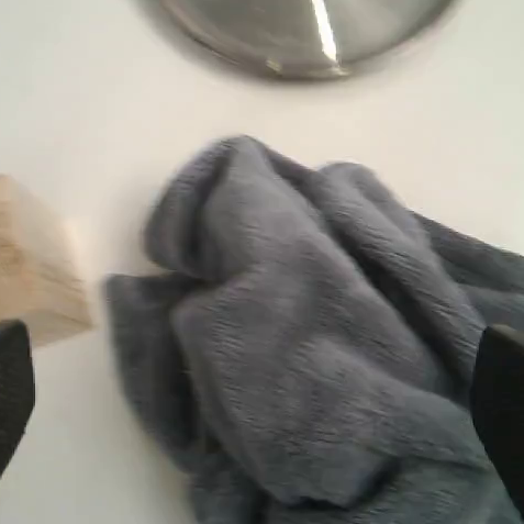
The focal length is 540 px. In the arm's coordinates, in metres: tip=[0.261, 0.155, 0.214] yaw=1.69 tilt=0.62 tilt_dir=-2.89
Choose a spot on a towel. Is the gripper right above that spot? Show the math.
Towel: at (297, 358)
Spot straight below the gripper: (270, 385)
Offset right in the image: about 0.012 m
Offset up in the image: about 0.012 m
Image right, in the arm's axes = (cos(yaw), sin(yaw)) = (cos(1.69), sin(1.69)) = (-0.119, 0.993)
Image up, in the arm's axes = (-sin(yaw), cos(yaw)) = (-0.993, -0.119)
Move = offset right * image right + offset up * image up = 0.012 * (-0.119, 0.993) + 0.012 * (-0.993, -0.119) = (-0.013, 0.010) m
Goal = tip + move = (0.261, 0.155) + (-0.013, 0.010) = (0.248, 0.165) m
Distance to move = sqrt((-0.013)^2 + 0.010^2) = 0.016 m
Lined up (within 0.02 m)? 0.016 < 0.02, so yes
